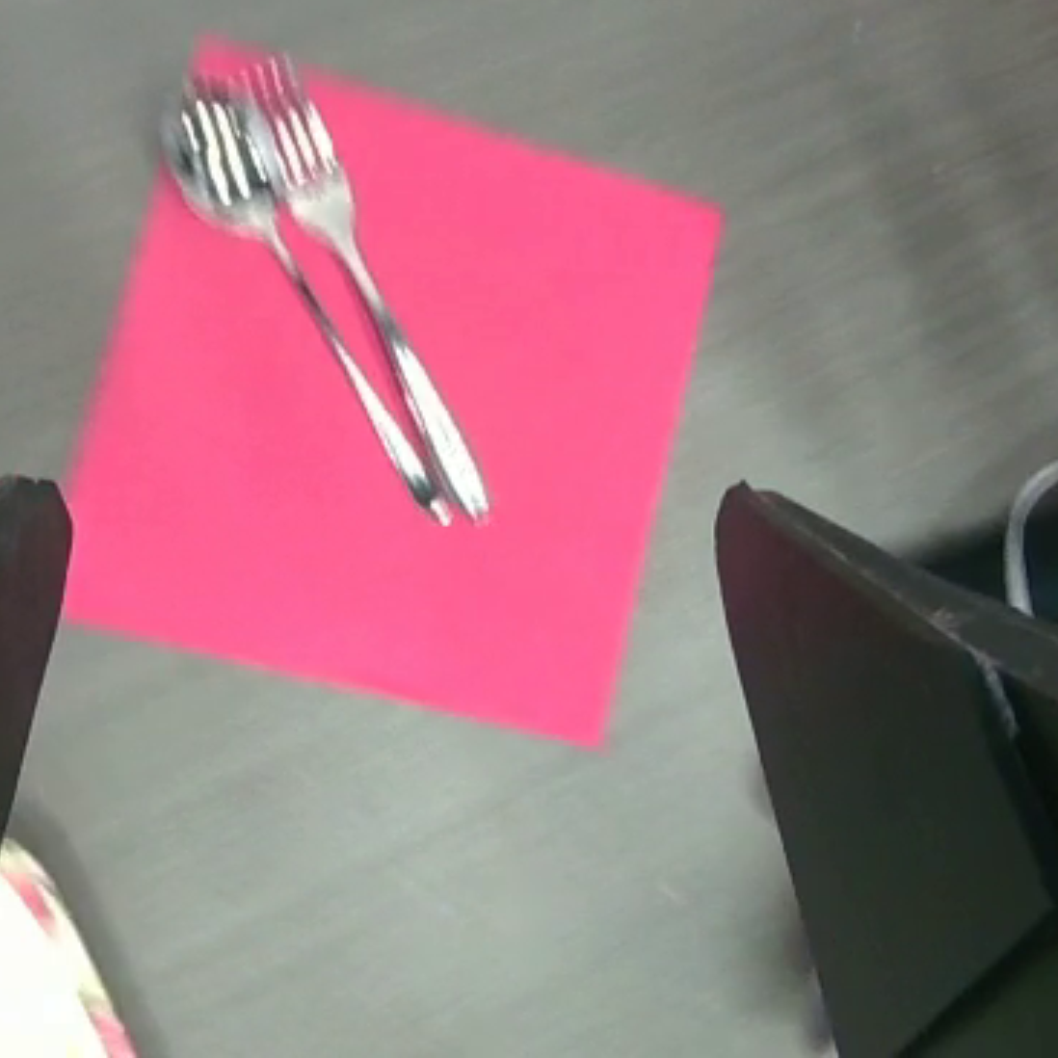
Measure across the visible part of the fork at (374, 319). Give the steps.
True size ≈ 16.9 cm
Opposite edges: (260, 63), (457, 504)
Apparent size = √((457 - 260)² + (504 - 63)²) = 483 px
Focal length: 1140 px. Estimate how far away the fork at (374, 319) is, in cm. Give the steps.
Depth = focal length · true size / apparent size = 1140 · 16.9 / 483 = 39.9 cm
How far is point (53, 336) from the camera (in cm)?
37.9
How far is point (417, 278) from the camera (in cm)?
40.2
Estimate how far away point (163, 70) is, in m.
0.393
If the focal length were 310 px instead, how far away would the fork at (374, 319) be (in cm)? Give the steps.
Depth = focal length · true size / apparent size = 310 · 16.9 / 483 = 10.8 cm
